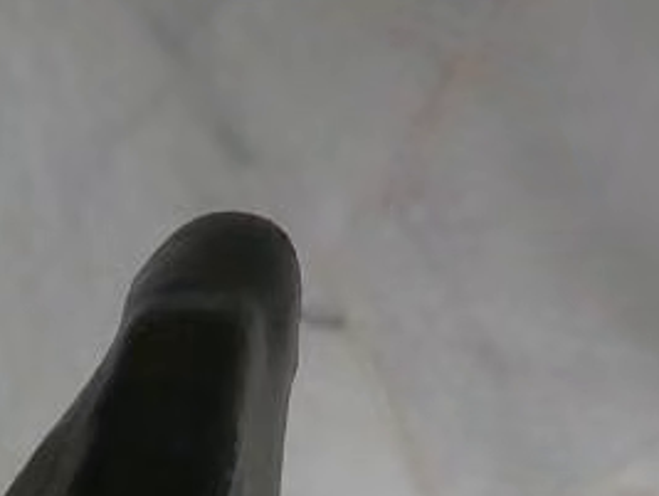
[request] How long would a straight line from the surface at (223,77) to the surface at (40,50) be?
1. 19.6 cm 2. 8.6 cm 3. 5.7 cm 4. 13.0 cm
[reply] 4
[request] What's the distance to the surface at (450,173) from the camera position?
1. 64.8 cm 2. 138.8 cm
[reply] 1
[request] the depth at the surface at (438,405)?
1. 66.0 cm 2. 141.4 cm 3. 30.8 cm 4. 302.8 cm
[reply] 1
